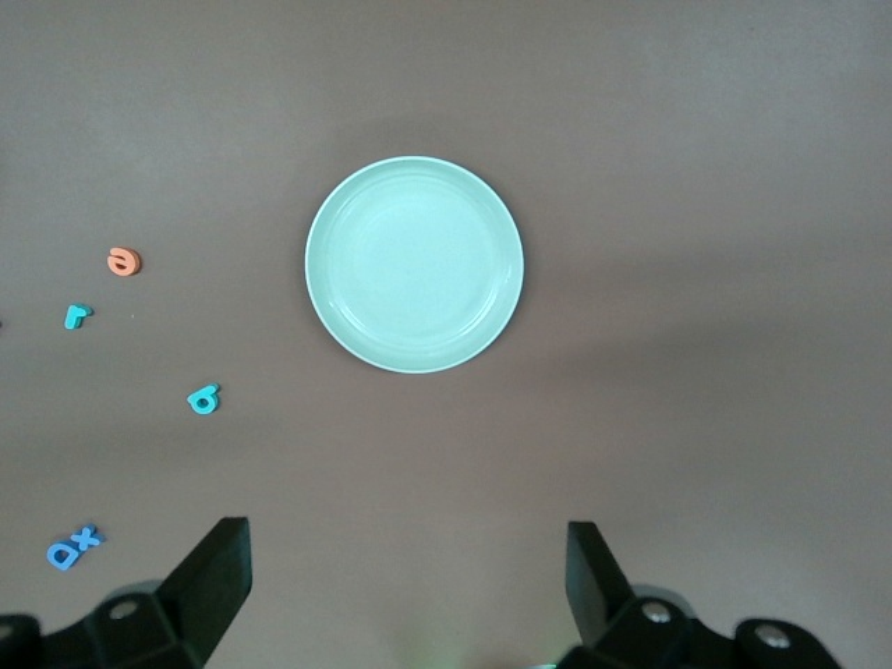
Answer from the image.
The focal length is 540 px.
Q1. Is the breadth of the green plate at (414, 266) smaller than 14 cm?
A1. nope

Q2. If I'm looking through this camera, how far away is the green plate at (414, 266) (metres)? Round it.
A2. 0.51

